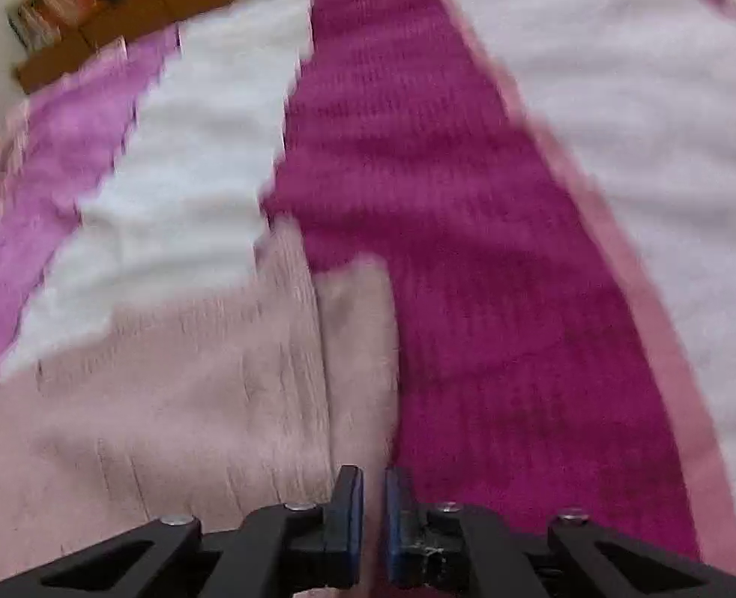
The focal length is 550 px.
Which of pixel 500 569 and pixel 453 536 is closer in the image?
pixel 500 569

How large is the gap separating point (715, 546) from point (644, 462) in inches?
1.41

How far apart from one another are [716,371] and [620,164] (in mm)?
128

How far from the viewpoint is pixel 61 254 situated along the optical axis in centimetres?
53.5

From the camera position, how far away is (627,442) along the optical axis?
15.8 centimetres

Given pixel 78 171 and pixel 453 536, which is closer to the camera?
pixel 453 536

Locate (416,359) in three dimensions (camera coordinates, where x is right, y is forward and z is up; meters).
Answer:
(0.019, 0.224, -0.024)

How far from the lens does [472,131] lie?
342mm

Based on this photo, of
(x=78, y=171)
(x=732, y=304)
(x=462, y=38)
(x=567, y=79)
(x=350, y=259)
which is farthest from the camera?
(x=78, y=171)

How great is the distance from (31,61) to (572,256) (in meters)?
2.661

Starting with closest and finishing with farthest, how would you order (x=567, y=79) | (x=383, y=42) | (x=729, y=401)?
(x=729, y=401) → (x=567, y=79) → (x=383, y=42)

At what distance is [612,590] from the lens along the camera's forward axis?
0.062 m

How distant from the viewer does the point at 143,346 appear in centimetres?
30.6

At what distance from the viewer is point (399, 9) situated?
2.038 ft

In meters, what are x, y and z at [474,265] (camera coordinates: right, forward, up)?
(0.046, 0.242, 0.015)

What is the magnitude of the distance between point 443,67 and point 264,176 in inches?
6.90

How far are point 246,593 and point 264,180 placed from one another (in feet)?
1.231

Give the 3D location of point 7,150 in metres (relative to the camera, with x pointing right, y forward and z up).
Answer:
(-0.829, 1.073, 0.360)

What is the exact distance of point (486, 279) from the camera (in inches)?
9.13

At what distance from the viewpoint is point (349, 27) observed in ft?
2.107

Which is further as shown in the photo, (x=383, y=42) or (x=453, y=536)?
(x=383, y=42)

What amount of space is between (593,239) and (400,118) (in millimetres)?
217

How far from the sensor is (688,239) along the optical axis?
0.658 ft
